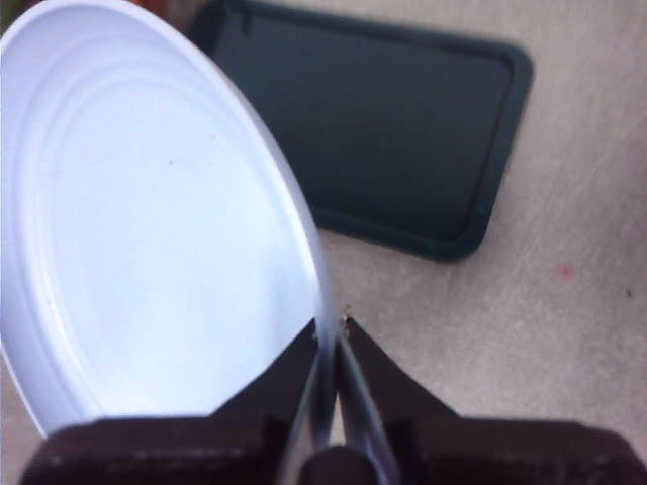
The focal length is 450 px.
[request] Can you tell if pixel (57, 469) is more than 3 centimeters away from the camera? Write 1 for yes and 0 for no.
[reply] 1
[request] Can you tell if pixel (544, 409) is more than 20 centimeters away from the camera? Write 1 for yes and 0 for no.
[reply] 1
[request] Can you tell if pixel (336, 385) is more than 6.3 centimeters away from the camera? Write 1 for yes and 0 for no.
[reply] 1
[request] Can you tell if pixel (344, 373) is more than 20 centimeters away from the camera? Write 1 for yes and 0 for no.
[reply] 0
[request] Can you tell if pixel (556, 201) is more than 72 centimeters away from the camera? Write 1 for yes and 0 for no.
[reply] 0
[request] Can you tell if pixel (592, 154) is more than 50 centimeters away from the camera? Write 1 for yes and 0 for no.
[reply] 0
